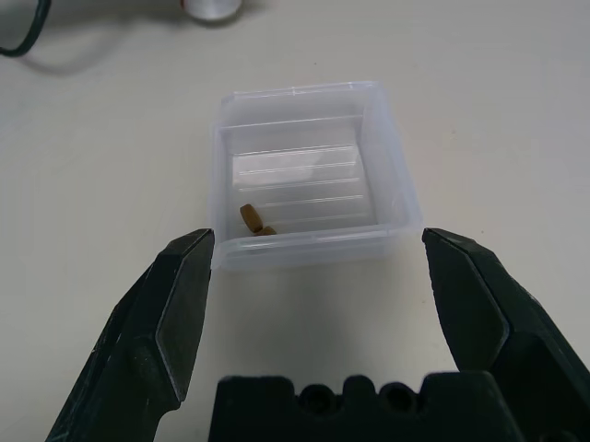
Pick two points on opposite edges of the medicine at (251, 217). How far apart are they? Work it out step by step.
Physical span ≈ 1.7 cm
Endpoints: (245, 205), (258, 231)
Span in pixels = √((258 − 245)² + (231 − 205)²) = 29 px
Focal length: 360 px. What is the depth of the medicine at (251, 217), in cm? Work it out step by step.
Depth = focal length × physical span ÷ span in pixels = 360 × 1.7 ÷ 29 = 21.1 cm
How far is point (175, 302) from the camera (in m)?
0.087
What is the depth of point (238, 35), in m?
0.333
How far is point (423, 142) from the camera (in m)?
0.252
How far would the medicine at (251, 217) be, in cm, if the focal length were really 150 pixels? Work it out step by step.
Depth = focal length × physical span ÷ span in pixels = 150 × 1.7 ÷ 29 = 8.8 cm
